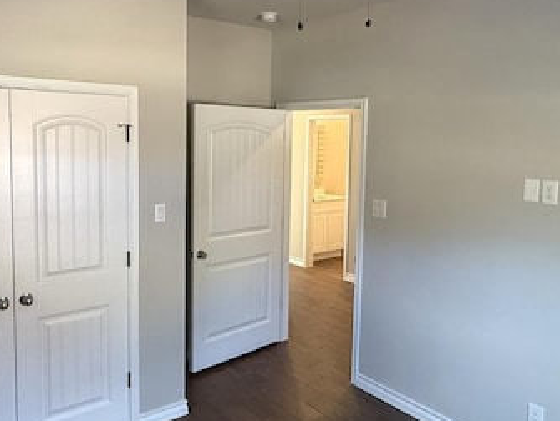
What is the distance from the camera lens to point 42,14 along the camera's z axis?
239 cm

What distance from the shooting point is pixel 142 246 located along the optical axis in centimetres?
289

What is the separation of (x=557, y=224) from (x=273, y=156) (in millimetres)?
2112

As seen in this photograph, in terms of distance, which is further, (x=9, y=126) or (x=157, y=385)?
(x=157, y=385)

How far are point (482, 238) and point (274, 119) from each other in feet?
6.03

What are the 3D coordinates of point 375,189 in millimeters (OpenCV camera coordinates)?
(654, -155, 3299)

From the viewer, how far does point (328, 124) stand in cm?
726

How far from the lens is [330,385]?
3.58 meters

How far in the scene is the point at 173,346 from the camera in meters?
3.11

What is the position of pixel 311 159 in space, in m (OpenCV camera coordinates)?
(0.44, -0.72, 6.55)

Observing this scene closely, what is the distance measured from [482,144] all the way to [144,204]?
1.98 metres

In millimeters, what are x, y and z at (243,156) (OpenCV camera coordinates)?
(-282, -431, 3702)

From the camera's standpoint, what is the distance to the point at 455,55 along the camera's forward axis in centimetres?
278

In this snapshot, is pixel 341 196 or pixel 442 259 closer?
pixel 442 259

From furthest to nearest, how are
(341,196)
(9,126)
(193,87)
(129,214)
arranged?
1. (341,196)
2. (193,87)
3. (129,214)
4. (9,126)

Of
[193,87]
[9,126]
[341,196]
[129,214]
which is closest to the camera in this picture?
[9,126]

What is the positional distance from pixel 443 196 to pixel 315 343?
1979 millimetres

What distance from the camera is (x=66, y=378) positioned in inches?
107

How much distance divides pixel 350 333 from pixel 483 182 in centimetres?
228

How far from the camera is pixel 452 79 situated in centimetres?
282

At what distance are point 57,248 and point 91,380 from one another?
79 cm

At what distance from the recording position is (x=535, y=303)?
2.57m

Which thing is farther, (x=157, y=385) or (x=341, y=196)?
(x=341, y=196)
